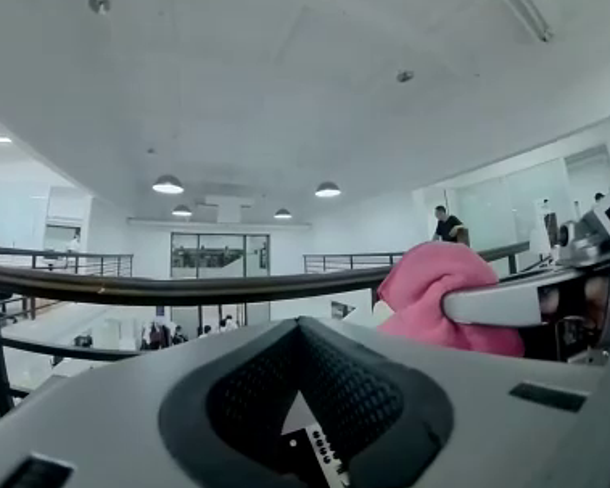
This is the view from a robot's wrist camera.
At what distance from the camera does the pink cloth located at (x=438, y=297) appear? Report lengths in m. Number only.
0.187
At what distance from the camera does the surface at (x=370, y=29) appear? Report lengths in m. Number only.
2.142
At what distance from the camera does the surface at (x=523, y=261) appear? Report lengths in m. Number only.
4.054
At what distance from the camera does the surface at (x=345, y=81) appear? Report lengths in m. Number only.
3.085
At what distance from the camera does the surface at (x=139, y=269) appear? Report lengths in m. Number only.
5.994
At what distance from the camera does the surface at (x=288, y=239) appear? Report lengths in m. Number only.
7.171
